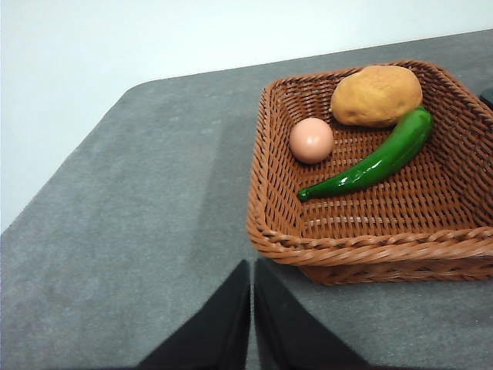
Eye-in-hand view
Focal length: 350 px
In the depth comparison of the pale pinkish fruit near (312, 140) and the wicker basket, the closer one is the wicker basket.
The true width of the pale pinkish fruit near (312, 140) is 1.6 in.
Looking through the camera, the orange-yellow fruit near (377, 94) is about 13.9 in away.
